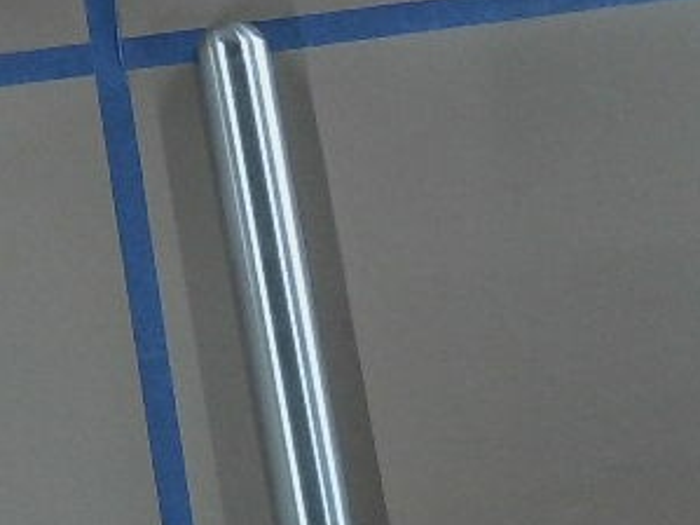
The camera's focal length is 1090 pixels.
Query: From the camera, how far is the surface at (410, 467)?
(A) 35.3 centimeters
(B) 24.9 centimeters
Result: (A) 35.3 centimeters
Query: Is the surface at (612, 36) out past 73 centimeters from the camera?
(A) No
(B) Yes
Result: (A) No
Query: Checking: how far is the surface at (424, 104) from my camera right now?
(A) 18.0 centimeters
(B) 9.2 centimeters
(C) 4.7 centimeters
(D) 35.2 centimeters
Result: (D) 35.2 centimeters
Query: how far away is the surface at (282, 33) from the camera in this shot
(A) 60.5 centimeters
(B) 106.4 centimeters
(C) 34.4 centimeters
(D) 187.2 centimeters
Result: (C) 34.4 centimeters
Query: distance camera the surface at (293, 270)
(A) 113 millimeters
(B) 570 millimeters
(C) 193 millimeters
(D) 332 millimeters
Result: (D) 332 millimeters
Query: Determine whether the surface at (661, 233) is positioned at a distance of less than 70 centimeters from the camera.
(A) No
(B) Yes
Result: (B) Yes
